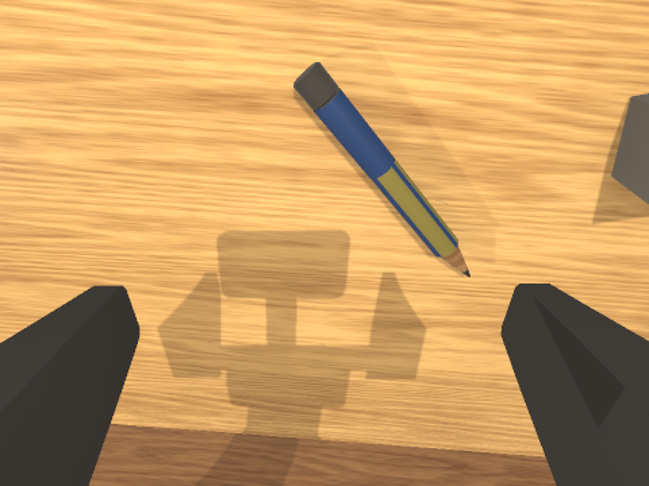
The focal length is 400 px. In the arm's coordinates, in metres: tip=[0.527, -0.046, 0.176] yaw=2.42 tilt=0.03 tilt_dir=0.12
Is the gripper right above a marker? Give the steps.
Marker: at (377, 162)
Spot straight below the gripper: (321, 130)
Gap right in the image ~ 0.023 m
Gap up in the image ~ -0.009 m
Image right, in the arm's axes = (cos(yaw), sin(yaw)) = (cos(2.42), sin(2.42)) = (-0.751, 0.661)
Image up, in the arm's axes = (-sin(yaw), cos(yaw)) = (-0.661, -0.751)
Move = gap right * image right + gap up * image up = 0.023 * (-0.751, 0.661) + (-0.009) * (-0.661, -0.751) = (-0.011, 0.022) m
New position = tip + move = (0.527, -0.046) + (-0.011, 0.022) = (0.516, -0.024) m
Distance to move = sqrt((-0.011)**2 + 0.022**2) = 0.025 m
Lined up (within 0.02 m)? 0.025 >= 0.02, so no
